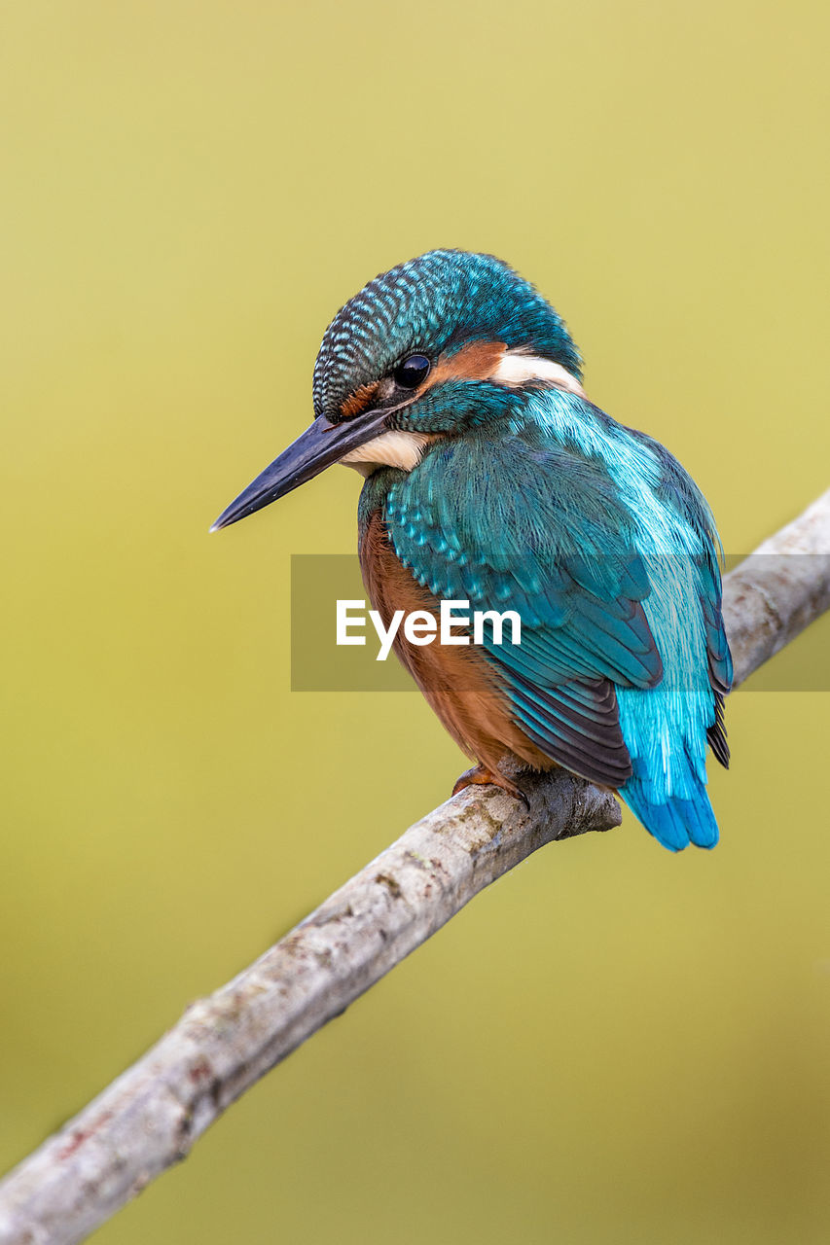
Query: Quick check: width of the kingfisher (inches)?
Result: 2.3 in
